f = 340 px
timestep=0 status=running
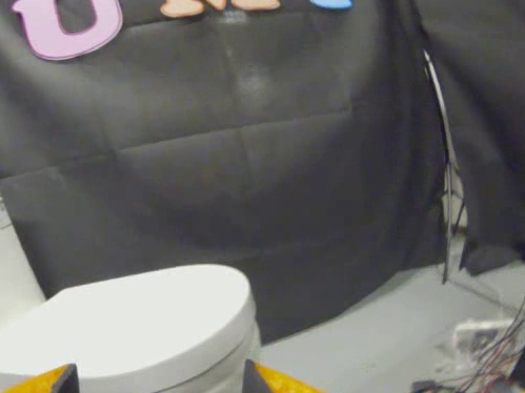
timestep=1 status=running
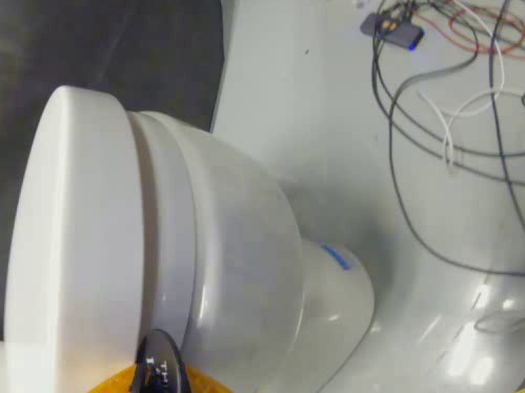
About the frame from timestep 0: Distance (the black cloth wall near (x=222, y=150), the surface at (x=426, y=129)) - 75.0 centimeters
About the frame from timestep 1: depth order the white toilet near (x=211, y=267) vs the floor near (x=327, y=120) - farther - The floor
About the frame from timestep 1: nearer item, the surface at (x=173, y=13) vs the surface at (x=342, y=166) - The surface at (x=342, y=166)
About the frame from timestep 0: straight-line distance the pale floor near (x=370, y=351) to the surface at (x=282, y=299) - 32.4 centimeters
